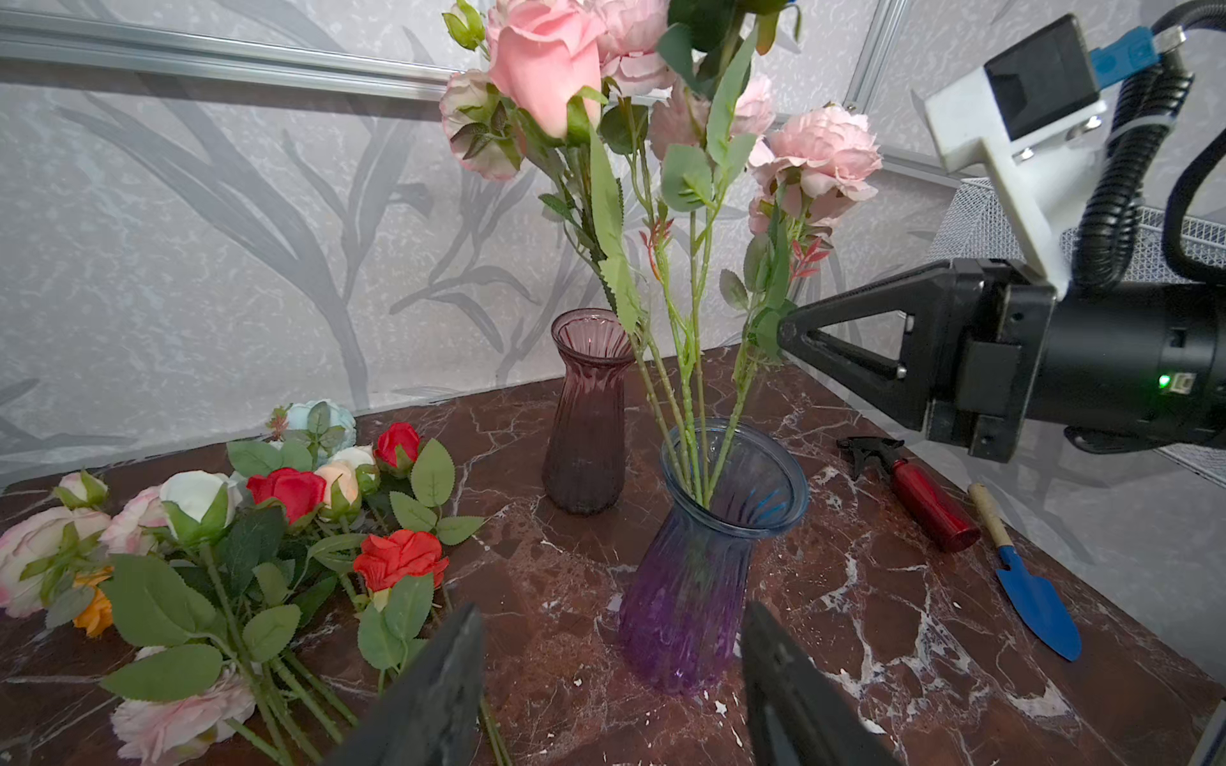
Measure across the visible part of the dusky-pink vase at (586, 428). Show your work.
True span ≈ 22.4 cm
Opposite edges: (581, 515), (594, 308)
Apparent span = √((594 − 581)² + (515 − 308)²) = 207 px
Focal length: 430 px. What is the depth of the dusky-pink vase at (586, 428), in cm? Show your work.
Depth = focal length × true span / apparent span = 430 × 22.4 / 207 = 46.5 cm
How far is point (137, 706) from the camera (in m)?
0.27
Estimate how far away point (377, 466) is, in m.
0.51
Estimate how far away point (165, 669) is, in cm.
27.6
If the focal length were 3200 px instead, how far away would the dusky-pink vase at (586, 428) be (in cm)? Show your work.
Depth = focal length × true span / apparent span = 3200 × 22.4 / 207 = 346.3 cm
